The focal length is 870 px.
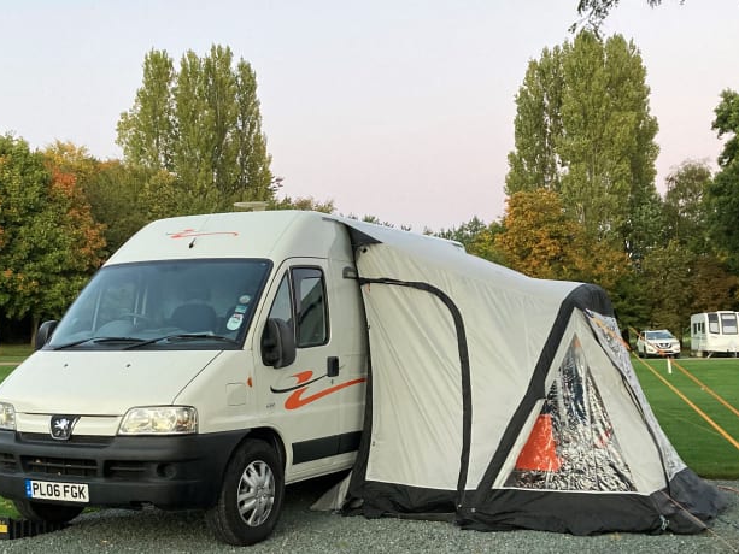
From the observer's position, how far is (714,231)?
167ft

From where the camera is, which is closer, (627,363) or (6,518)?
(6,518)

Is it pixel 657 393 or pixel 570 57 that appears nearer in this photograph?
pixel 657 393

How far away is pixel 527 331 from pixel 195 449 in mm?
3165

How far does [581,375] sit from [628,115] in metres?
48.8

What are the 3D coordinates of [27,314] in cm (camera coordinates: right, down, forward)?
(-1974, 219, 4999)

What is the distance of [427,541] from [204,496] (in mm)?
1797

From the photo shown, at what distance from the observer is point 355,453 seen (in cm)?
821

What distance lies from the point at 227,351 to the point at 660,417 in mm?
11354

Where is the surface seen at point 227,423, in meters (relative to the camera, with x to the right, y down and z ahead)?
(-1.06, 1.09, 6.47)

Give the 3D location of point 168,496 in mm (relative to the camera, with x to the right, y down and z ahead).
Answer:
(-1405, 1536, 6062)

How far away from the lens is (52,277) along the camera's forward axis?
146 feet

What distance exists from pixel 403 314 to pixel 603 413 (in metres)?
2.01

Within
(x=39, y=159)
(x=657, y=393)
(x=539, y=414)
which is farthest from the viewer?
(x=39, y=159)

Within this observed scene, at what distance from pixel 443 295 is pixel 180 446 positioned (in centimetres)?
299

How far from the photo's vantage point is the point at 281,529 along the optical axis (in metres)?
7.25

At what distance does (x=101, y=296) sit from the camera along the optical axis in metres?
7.54

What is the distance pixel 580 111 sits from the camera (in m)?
53.7

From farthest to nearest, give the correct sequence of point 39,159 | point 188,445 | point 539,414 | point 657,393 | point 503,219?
point 503,219 > point 39,159 > point 657,393 > point 539,414 > point 188,445

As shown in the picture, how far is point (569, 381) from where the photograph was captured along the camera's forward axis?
7.72 meters

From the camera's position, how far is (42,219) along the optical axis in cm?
4493

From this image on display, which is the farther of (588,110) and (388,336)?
(588,110)

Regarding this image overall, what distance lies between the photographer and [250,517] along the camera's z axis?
21.9 feet
